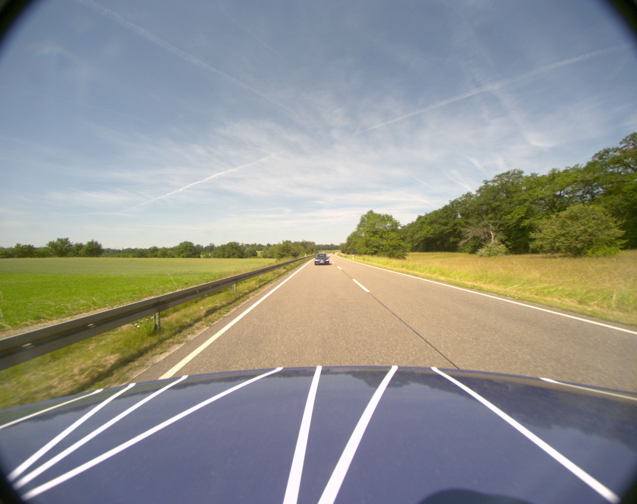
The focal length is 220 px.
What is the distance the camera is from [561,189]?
42738mm

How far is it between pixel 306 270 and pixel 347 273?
197 inches

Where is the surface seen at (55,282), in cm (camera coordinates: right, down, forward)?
(-3536, 368, 2992)

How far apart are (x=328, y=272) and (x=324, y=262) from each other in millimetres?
11113

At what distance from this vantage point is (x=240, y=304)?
7495mm

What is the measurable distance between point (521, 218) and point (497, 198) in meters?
8.80

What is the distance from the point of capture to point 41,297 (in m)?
19.4

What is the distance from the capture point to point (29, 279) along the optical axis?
33.5 m

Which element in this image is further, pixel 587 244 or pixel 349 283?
pixel 587 244

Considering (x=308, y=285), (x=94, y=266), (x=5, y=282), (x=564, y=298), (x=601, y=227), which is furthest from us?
(x=94, y=266)

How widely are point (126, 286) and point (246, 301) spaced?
27.1 m

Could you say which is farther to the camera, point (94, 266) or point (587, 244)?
point (94, 266)

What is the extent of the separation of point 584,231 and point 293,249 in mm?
44981

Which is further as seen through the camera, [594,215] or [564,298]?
[594,215]

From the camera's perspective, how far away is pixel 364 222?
6372 cm

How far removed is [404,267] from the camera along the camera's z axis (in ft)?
72.2

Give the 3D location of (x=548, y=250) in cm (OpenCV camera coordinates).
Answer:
(2424, -40, 2365)

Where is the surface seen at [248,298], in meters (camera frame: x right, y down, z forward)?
(-2.63, 1.63, 8.28)

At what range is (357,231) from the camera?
66.4 metres

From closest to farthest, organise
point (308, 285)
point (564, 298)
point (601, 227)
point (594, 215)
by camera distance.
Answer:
point (564, 298), point (308, 285), point (601, 227), point (594, 215)

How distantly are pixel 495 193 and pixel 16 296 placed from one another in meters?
87.9

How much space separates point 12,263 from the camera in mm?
53616

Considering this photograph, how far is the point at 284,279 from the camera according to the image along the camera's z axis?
14.3 meters
